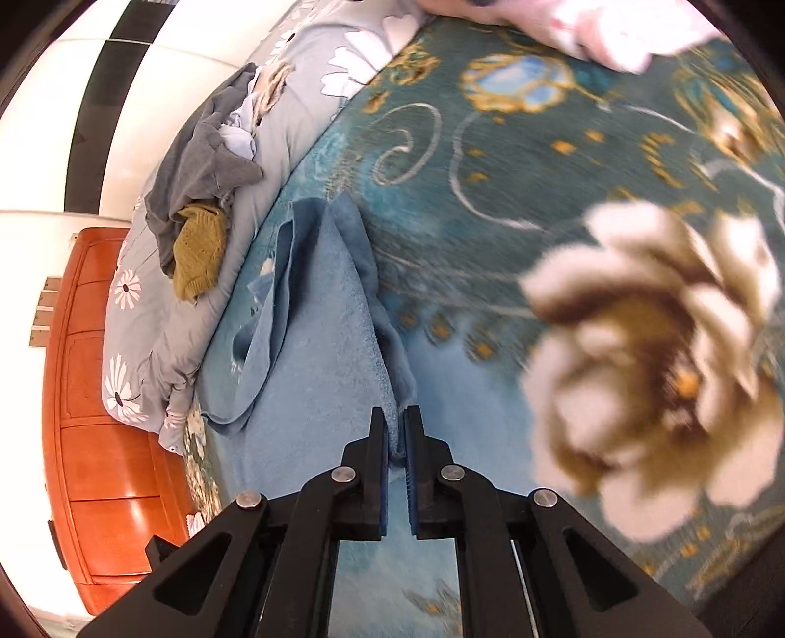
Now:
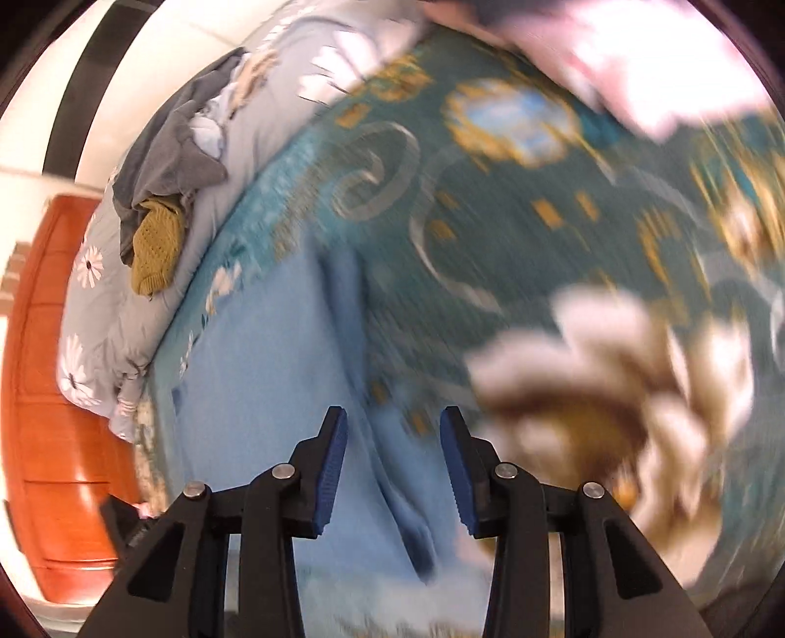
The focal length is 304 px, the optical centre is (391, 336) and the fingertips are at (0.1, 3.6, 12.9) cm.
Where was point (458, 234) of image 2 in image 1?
[491, 177]
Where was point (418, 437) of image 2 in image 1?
[484, 362]
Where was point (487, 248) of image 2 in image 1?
[518, 183]
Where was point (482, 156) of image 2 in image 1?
[496, 112]
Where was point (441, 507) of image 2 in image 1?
[512, 428]
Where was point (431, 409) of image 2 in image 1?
[493, 334]
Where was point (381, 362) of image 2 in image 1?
[440, 300]
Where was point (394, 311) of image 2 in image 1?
[446, 253]
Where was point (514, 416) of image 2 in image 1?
[572, 322]
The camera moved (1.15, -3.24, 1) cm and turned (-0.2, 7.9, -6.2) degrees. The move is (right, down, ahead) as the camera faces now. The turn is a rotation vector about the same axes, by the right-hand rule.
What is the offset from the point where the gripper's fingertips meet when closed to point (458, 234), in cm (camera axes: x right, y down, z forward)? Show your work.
In image 1: (491, 177)
Lens distortion: too large to triangulate
Depth by eye ≈ 14.2 cm
Right of the camera ≈ 3.4 cm
Down from the camera ≈ -5.1 cm
Offset = (right, down, depth) − fingertips = (3.4, -5.1, 14.2) − (0.1, 3.6, 12.9) = (3.3, -8.7, 1.3) cm
Would closing now pinch that exact spot? no
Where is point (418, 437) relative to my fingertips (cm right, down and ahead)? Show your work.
In image 1: (484, 362)
Lens distortion: small
With the camera's turn undone = (484, 362) rotated by (0.2, -7.9, 6.2) degrees = (437, 368)
Parallax in y = 368 − 437 = -69 px
Pixels from centre = 368 − 336 = 32 px
Depth = (focal length × move down − pixels from centre × move ahead) ÷ parallax = (304 × (-3.24) − 32 × 1) ÷ (-69) = (-984.96 − 32) ÷ (-69) = -1016.96 ÷ (-69) = 14.7 cm
Right of the camera ≈ 1.4 cm
Down from the camera ≈ 5.1 cm
Offset = (right, down, depth) − fingertips = (1.4, 5.1, 14.7) − (0.1, 3.6, 12.9) = (1.3, 1.5, 1.8) cm
Would closing now pinch that exact spot? no
